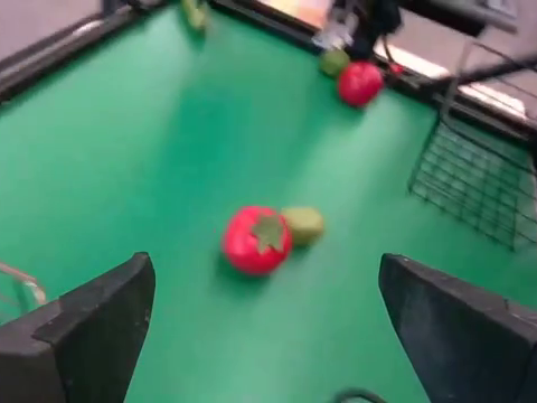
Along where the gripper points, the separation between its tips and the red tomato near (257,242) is 21 cm.
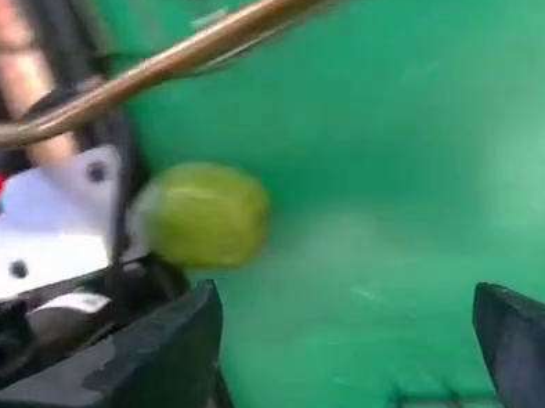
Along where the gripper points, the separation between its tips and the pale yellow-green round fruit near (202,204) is 8 cm.
